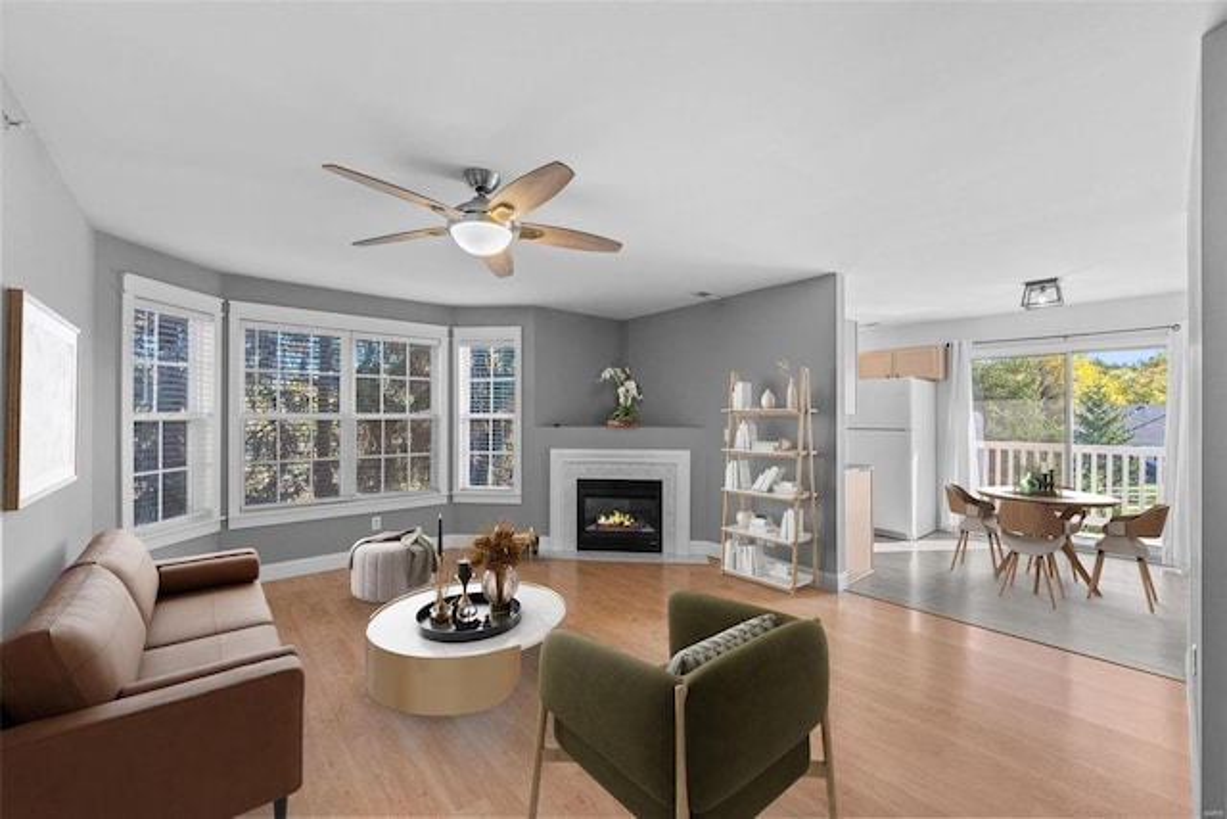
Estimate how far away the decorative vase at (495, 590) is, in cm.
287.4
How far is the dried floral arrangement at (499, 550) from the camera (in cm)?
282.8
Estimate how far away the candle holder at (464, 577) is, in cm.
283.6
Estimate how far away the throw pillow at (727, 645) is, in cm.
174.8
